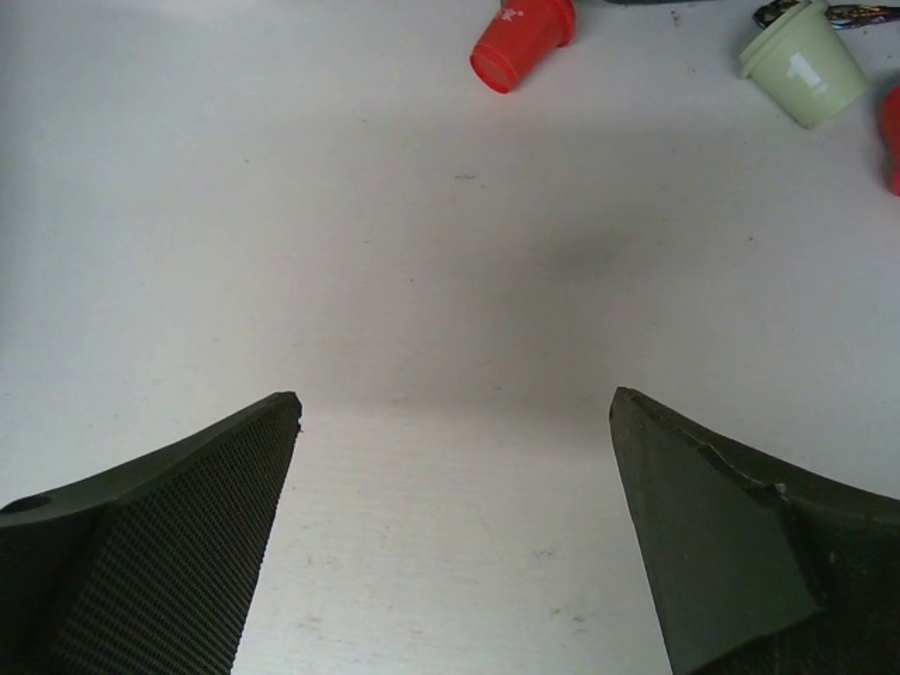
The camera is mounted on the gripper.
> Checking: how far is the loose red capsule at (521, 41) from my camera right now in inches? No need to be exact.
~9 in
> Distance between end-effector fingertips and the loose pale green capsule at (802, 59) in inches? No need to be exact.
~8 in
